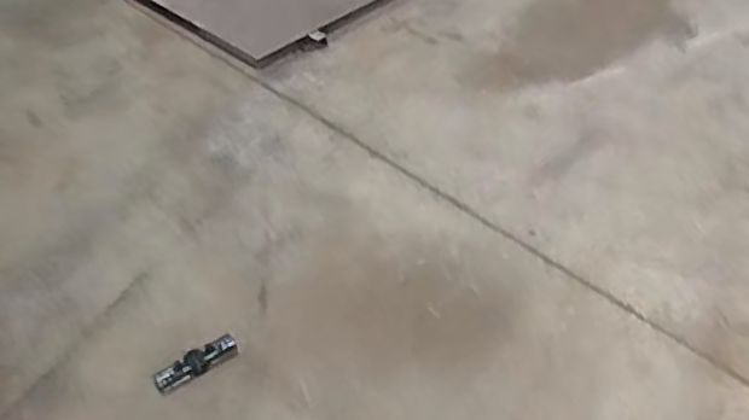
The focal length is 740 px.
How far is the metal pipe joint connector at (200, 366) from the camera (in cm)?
117.1
